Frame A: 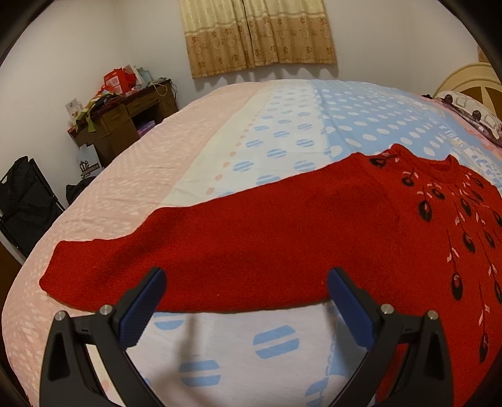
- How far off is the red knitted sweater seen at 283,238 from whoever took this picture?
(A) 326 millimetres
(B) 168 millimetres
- B
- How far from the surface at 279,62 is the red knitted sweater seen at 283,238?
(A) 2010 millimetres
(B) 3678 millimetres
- A
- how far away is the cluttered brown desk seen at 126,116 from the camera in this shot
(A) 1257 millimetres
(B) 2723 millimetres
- A
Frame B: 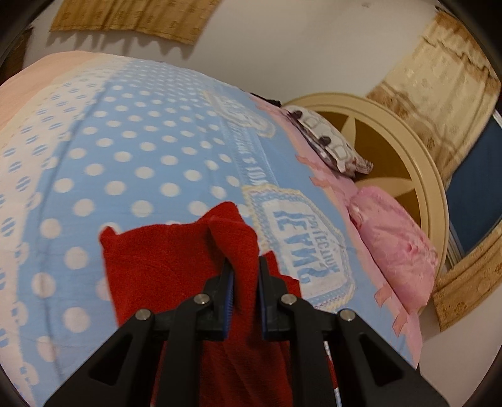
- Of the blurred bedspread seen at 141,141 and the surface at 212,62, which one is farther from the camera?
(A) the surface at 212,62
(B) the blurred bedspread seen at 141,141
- A
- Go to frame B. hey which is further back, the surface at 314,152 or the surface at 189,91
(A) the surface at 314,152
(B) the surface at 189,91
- A
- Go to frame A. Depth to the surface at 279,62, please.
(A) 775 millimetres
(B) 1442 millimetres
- B
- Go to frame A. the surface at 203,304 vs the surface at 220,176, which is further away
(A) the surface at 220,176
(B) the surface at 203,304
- A
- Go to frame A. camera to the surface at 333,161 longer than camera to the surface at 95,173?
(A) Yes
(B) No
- B
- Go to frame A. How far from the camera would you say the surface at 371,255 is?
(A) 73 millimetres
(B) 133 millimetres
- B
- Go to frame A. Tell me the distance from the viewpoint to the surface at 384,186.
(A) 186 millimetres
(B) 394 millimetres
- A
